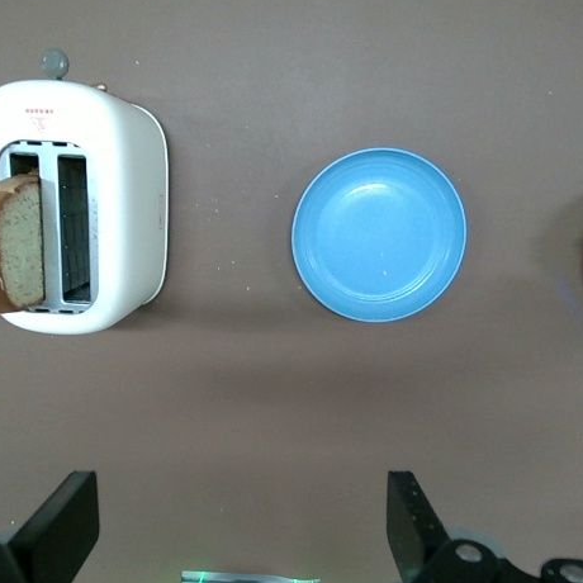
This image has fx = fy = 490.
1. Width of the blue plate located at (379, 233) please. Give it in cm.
Somewhere near 20.0 cm.
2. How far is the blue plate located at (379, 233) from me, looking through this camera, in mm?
Looks like 577 mm.
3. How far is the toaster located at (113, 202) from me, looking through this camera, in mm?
Depth: 424 mm.
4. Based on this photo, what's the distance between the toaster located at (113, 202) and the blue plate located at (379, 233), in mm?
About 304 mm apart.
